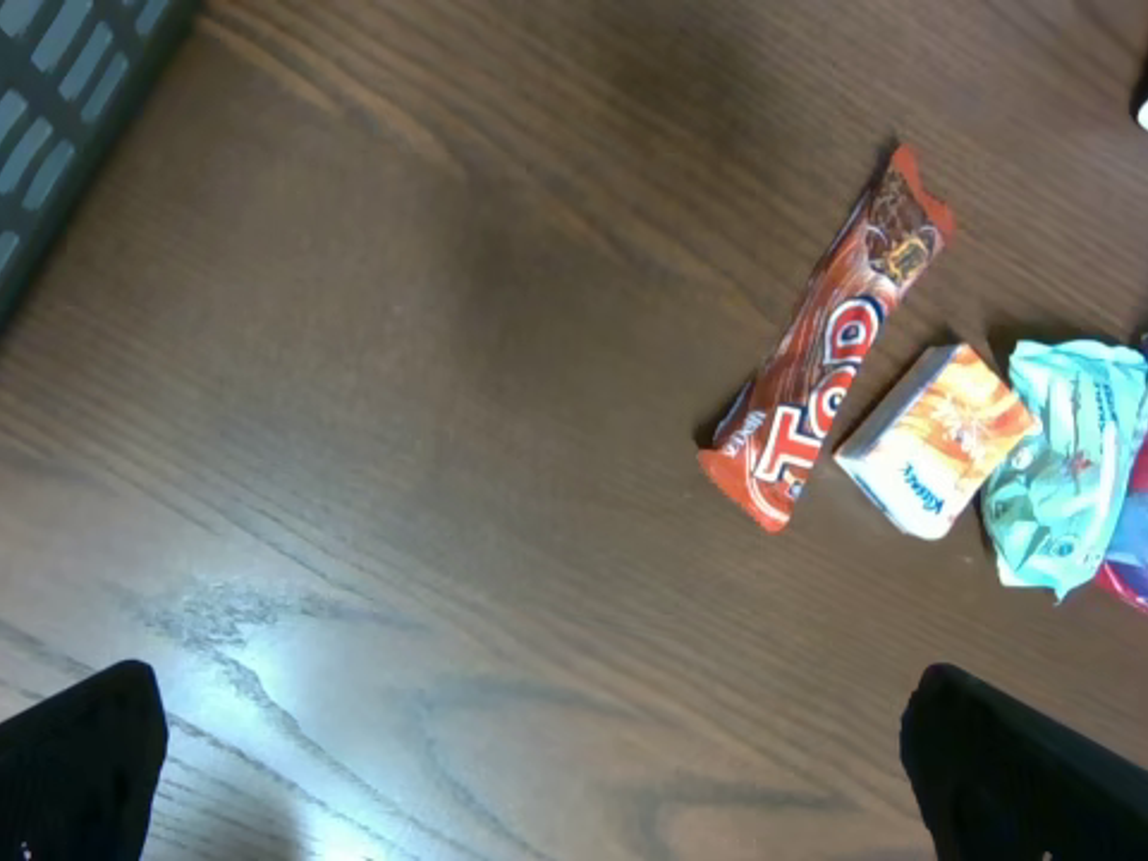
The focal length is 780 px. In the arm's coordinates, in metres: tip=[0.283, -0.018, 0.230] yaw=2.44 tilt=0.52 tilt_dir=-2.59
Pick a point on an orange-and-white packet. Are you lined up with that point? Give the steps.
Orange-and-white packet: pixel (756, 462)
Where the gripper would land: (431, 529)
Error right in the picture ≈ 0.134 m
Error up in the picture ≈ 0.029 m
Picture right, in the arm's axes = (cos(yaw), sin(yaw)) = (cos(2.44), sin(2.44)) = (-0.764, 0.645)
Picture up, in the arm's axes = (-sin(yaw), cos(yaw)) = (-0.645, -0.764)
Move = error right * picture right + error up * picture up = 0.134 * (-0.764, 0.645) + 0.029 * (-0.645, -0.764) = (-0.121, 0.064) m
Goal = tip + move = (0.283, -0.018) + (-0.121, 0.064) = (0.162, 0.046) m
Distance to move = sqrt((-0.121)^2 + 0.064^2) = 0.137 m
Lined up (within 0.02 m)? 0.137 >= 0.02, so no
